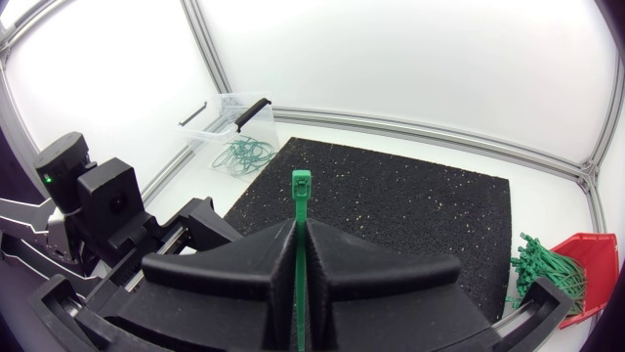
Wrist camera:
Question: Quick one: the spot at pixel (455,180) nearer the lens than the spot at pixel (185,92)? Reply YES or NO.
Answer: YES.

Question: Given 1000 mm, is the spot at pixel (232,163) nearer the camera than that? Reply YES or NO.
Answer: YES.

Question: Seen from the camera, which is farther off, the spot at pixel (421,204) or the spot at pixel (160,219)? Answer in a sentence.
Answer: Between the spot at pixel (421,204) and the spot at pixel (160,219), the one lying at greater depth is the spot at pixel (160,219).

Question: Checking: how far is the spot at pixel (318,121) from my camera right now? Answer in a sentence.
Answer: By my estimate, the spot at pixel (318,121) is 677 mm from the camera.

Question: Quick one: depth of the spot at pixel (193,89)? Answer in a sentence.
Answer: The depth of the spot at pixel (193,89) is 728 mm.

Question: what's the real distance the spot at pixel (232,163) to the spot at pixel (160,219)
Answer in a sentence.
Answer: Going straight from the spot at pixel (232,163) to the spot at pixel (160,219) covers 284 mm.

